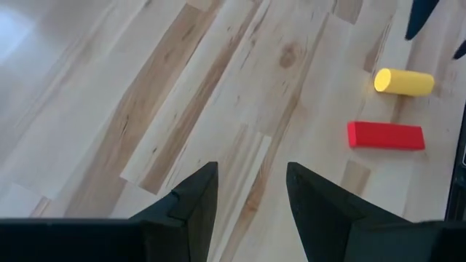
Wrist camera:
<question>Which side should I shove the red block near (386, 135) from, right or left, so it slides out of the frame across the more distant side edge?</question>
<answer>right</answer>
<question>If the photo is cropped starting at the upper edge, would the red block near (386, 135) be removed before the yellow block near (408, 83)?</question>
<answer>no</answer>
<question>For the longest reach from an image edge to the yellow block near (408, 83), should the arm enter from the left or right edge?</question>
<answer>left</answer>
